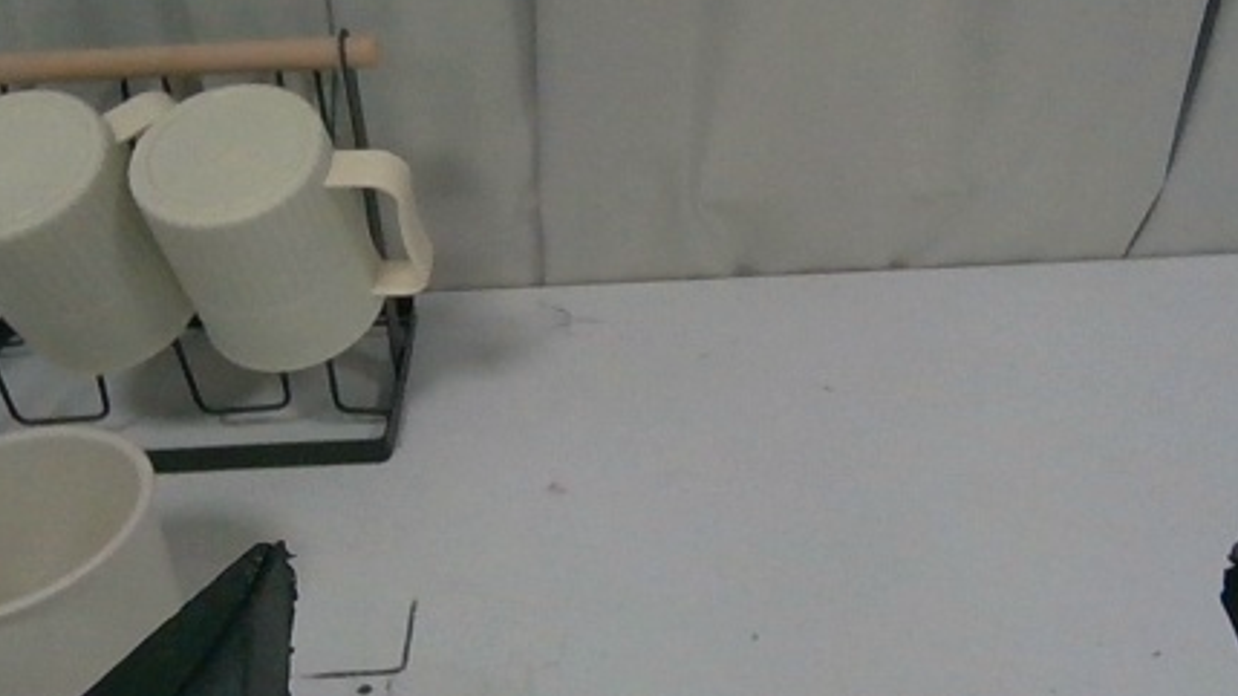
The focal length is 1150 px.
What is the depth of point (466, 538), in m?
0.473
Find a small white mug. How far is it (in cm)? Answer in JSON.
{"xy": [21, 197], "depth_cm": 41.4}
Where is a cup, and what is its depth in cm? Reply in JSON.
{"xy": [246, 192], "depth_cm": 41.7}
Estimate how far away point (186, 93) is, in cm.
48.6
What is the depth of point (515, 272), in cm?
63.0
